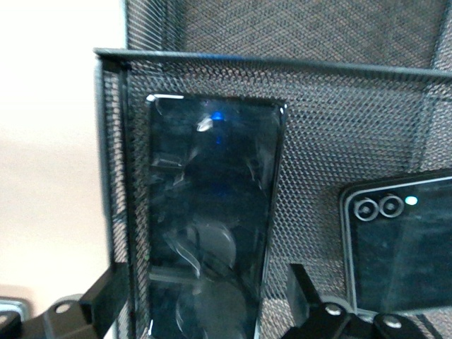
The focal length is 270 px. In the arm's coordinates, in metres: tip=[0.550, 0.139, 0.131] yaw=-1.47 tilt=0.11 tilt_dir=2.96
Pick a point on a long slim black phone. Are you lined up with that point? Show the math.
Long slim black phone: pixel (212, 212)
Spot straight below the gripper: (215, 234)
Gap right in the picture ≈ -0.002 m
Gap up in the picture ≈ 0.018 m
Picture right, in the arm's axes = (cos(yaw), sin(yaw)) = (cos(-1.47), sin(-1.47)) = (0.101, -0.995)
Picture up, in the arm's axes = (-sin(yaw), cos(yaw)) = (0.995, 0.101)
Move = gap right × picture right + gap up × picture up = -0.002 × (0.101, -0.995) + 0.018 × (0.995, 0.101) = (0.018, 0.004) m
New position = tip + move = (0.550, 0.139) + (0.018, 0.004) = (0.568, 0.143) m
Distance to move = √(0.018² + 0.004²) = 0.018 m
Lined up (within 0.02 m)? 0.018 < 0.02, so yes
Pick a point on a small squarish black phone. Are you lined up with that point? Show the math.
Small squarish black phone: pixel (402, 247)
Spot straight below the gripper: (215, 234)
Gap right in the picture ≈ 0.122 m
Gap up in the picture ≈ 0.007 m, ignoring height (the point only appears below the landing spot because of the viewpoint)
Picture right, in the arm's axes = (cos(yaw), sin(yaw)) = (cos(-1.47), sin(-1.47)) = (0.101, -0.995)
Picture up, in the arm's axes = (-sin(yaw), cos(yaw)) = (0.995, 0.101)
Move = gap right × picture right + gap up × picture up = 0.122 × (0.101, -0.995) + 0.007 × (0.995, 0.101) = (0.019, -0.121) m
New position = tip + move = (0.550, 0.139) + (0.019, -0.121) = (0.569, 0.018) m
Distance to move = √(0.019² + (-0.121)²) = 0.122 m
Lined up (within 0.02 m)? 0.122 ≥ 0.02, so no
